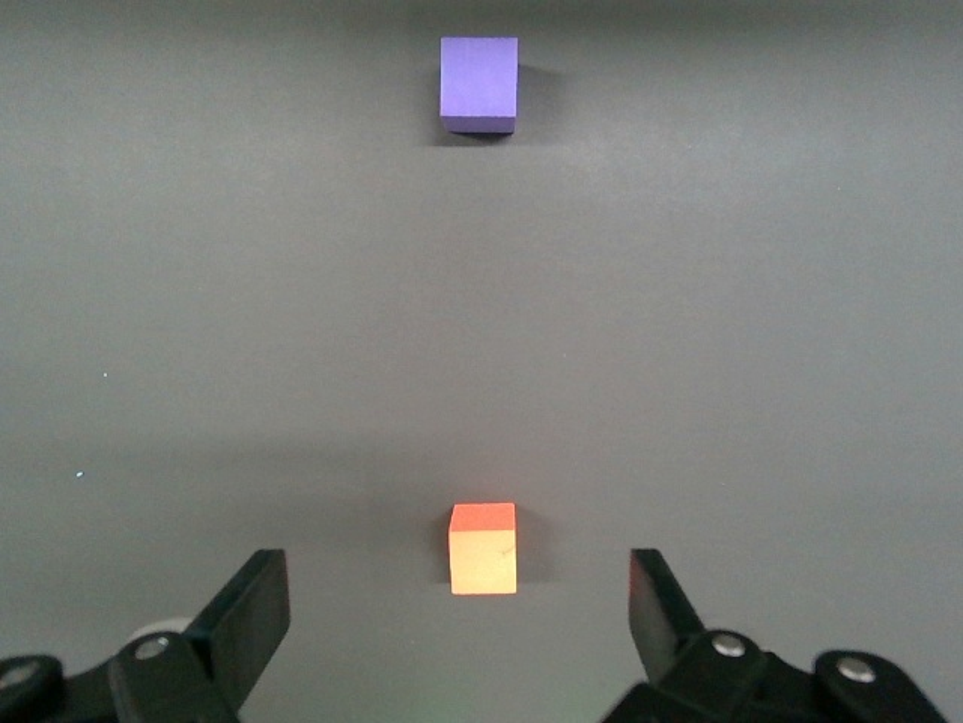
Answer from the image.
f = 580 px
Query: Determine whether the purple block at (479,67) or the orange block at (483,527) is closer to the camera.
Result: The purple block.
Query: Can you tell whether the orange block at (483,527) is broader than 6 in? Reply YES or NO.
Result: NO.
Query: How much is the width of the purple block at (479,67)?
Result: Approximately 6.1 cm.
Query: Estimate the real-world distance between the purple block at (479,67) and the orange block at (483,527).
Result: Approximately 39.6 cm.
